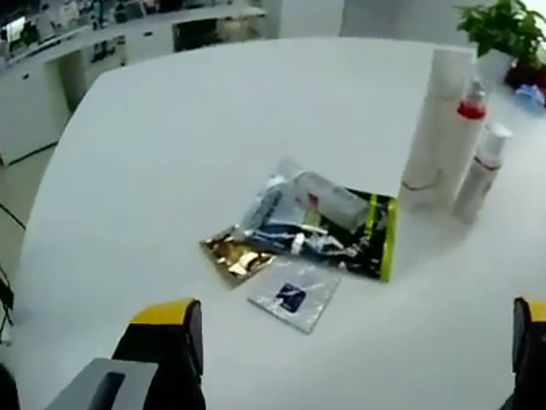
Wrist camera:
In this image, the depth of the green potted plant near (x=508, y=31) is roughly 552 millimeters.
The green potted plant near (x=508, y=31) and the big white desk near (x=186, y=145) are 982 millimeters apart.
The point at (x=400, y=379) sits 177 millimeters from the camera.
Of the point at (x=526, y=54) and the big white desk near (x=186, y=145), the one nearer the lens is the big white desk near (x=186, y=145).
The camera sees the point at (x=393, y=46) at a depth of 1005 millimeters.
Between the point at (x=390, y=29) and the point at (x=377, y=252), the one more in the foreground is the point at (x=377, y=252).
Looking through the camera, the point at (x=213, y=255) is about 281 millimeters away.
